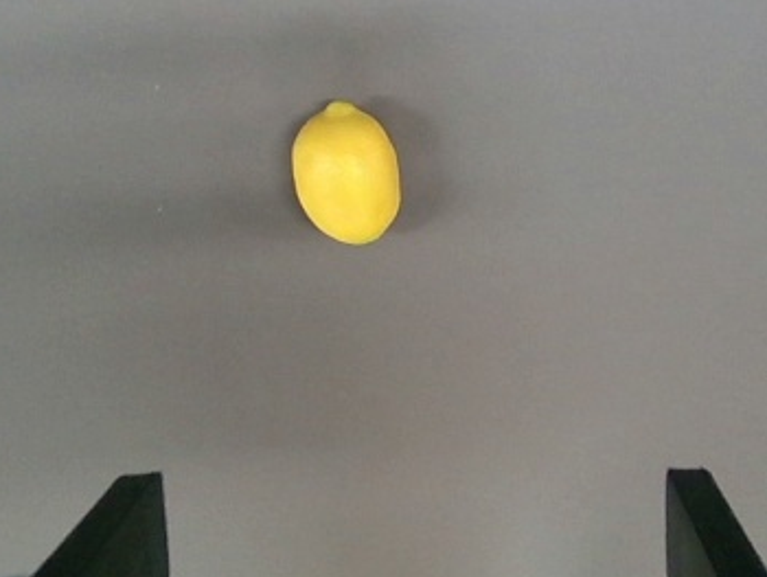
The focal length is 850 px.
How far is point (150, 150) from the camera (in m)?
0.558
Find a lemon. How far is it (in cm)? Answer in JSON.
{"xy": [342, 152], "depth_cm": 50.6}
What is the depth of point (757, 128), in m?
0.561
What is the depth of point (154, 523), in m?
0.144
